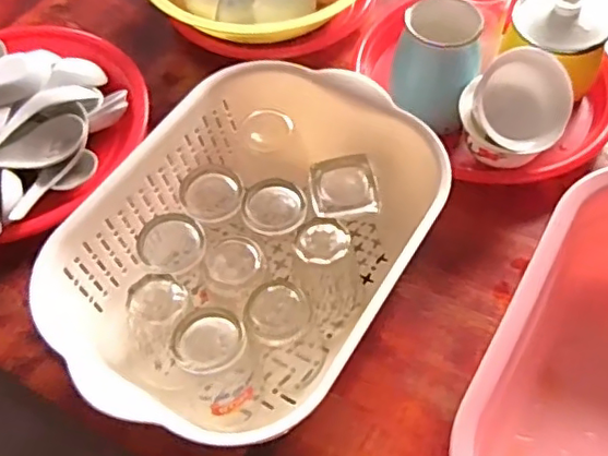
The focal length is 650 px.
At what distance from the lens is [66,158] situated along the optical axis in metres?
0.58

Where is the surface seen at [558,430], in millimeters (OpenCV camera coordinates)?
(185, 147, 468)

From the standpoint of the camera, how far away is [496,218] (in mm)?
633

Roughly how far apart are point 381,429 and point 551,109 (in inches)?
11.45

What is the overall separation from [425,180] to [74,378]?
0.29 m

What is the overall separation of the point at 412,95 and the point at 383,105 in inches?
2.93

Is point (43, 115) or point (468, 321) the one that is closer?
point (468, 321)

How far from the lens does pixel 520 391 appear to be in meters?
0.48

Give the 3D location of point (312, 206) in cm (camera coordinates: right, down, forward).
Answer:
(0.7, -1.6, 49.1)

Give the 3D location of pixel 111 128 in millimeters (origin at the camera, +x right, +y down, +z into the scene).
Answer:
(-184, -96, 624)

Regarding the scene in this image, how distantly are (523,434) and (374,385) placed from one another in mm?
115

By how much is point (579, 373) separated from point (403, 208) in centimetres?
18.4

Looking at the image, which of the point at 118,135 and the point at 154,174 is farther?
the point at 118,135

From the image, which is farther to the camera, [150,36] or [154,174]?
[150,36]

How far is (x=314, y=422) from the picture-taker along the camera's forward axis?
0.48m

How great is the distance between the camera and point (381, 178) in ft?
1.74

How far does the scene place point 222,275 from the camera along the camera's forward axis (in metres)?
0.46

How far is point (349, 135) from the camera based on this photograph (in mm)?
533

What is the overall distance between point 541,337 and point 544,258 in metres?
0.11

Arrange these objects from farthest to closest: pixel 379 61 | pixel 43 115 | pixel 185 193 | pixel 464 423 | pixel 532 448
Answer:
1. pixel 379 61
2. pixel 43 115
3. pixel 185 193
4. pixel 532 448
5. pixel 464 423

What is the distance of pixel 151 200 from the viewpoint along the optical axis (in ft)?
1.70

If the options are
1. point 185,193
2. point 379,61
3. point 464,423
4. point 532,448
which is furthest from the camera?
point 379,61

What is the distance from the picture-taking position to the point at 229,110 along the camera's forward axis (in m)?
0.56
